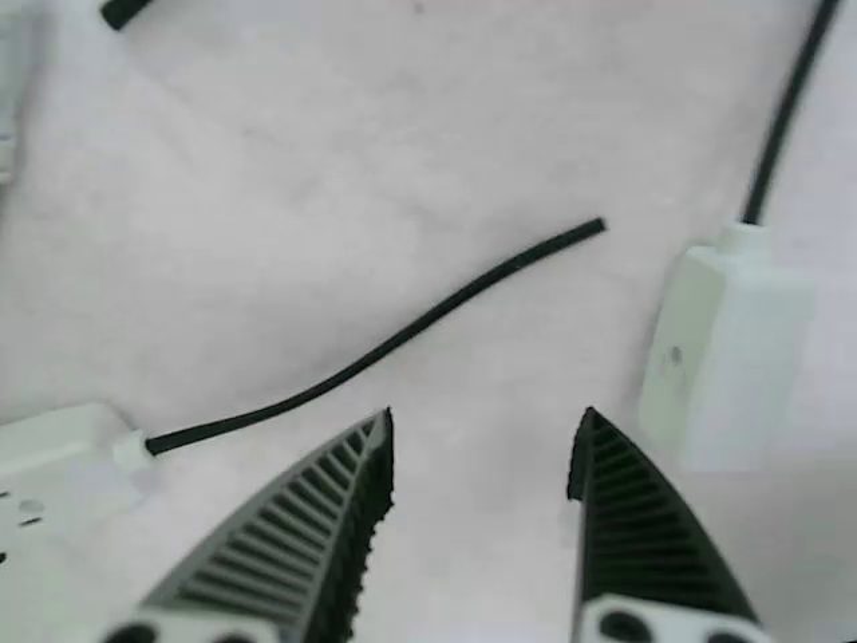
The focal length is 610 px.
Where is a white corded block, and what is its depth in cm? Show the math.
Location: (70, 461)
Edges: (49, 412), (82, 526)
Size in the image = sqrt((82 - 49)^2 + (526 - 412)^2) = 119 px
True size: about 3.2 cm
Depth = focal length * true size / size in the image = 610 * 3.2 / 119 = 16.4 cm
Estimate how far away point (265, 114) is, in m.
0.111
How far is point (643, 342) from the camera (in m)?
0.149
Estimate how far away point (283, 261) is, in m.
0.132
